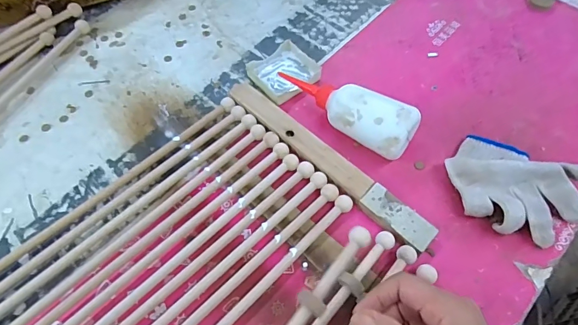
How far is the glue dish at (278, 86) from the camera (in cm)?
51.7
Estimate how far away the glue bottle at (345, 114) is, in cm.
45.9
